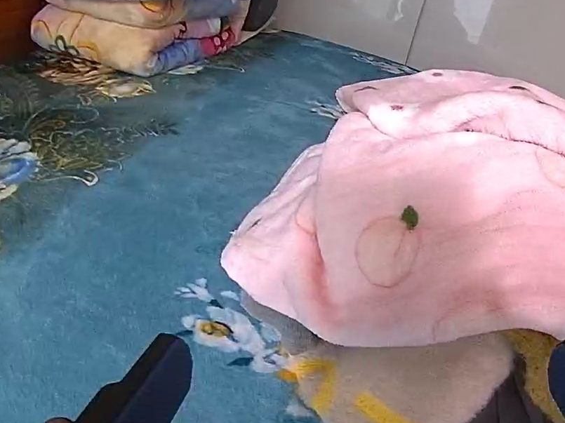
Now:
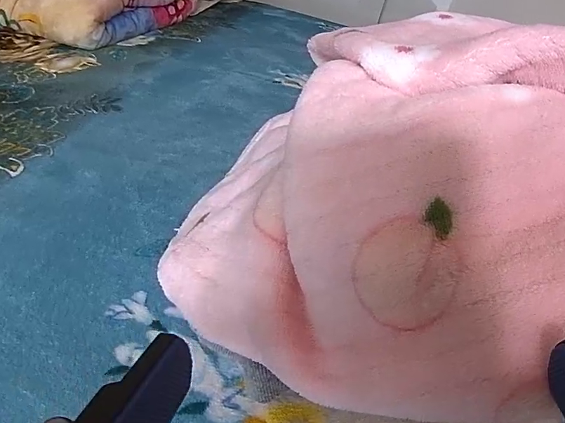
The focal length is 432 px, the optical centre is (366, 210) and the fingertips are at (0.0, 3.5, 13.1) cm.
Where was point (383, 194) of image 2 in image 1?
[376, 202]
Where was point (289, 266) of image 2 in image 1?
[317, 249]
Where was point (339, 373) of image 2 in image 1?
[344, 317]
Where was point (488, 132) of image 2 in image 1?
[443, 164]
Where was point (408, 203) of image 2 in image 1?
[392, 208]
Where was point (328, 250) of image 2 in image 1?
[341, 237]
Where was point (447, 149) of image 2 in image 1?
[417, 175]
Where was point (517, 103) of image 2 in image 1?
[464, 145]
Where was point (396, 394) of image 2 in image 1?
[380, 331]
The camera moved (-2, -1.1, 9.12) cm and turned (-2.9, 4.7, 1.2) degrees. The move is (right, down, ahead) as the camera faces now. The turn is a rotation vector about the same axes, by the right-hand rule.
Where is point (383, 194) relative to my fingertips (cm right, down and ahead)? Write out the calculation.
Match in image 1: (376, 202)
Lens distortion: small
With the camera's turn undone = (376, 202) rotated by (2.9, -4.7, -1.2) degrees = (340, 180)
Disparity in x = 340 − 383 = -43 px
Pixels from centre = 340 − 366 = -26 px
Depth = (focal length × move right − pixels from centre × move ahead) / disparity = (432 × (-2) − (-26) × 9.12) / (-43) = (-864 − (-237.12)) / (-43) = -626.88 / (-43) = 14.6 cm
Right of the camera = (x − centre x) × depth / focal length = (383 − 366) × 14.6 / 432 = 0.6 cm
Down from the camera = (y − centre y) × depth / focal length = (194 − 210) × 14.6 / 432 = -0.5 cm
Offset = (right, down, depth) − fingertips = (0.6, -0.5, 14.6) − (0.0, 3.5, 13.1) = (0.6, -4.0, 1.5) cm
Would closing now pinch that exact spot? no
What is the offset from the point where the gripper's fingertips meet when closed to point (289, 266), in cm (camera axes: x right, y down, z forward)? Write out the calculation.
Match in image 1: (317, 249)
Lens distortion: small
With the camera's turn undone = (317, 249) rotated by (2.9, -4.7, -1.2) degrees = (282, 229)
Disparity in y = 229 − 266 = -37 px
Pixels from centre = 229 − 210 = 19 px
Depth = (focal length × move down − pixels from centre × move ahead) / disparity = (432 × (-1.1) − 19 × 9.12) / (-37) = (-475.2 − 173.28) / (-37) = -648.48 / (-37) = 17.5 cm
Right of the camera = (x − centre x) × depth / focal length = (289 − 366) × 17.5 / 432 = -3.1 cm
Down from the camera = (y − centre y) × depth / focal length = (266 − 210) × 17.5 / 432 = 2.3 cm
Offset = (right, down, depth) − fingertips = (-3.1, 2.3, 17.5) − (0.0, 3.5, 13.1) = (-3.1, -1.2, 4.4) cm
Would closing now pinch that exact spot? no
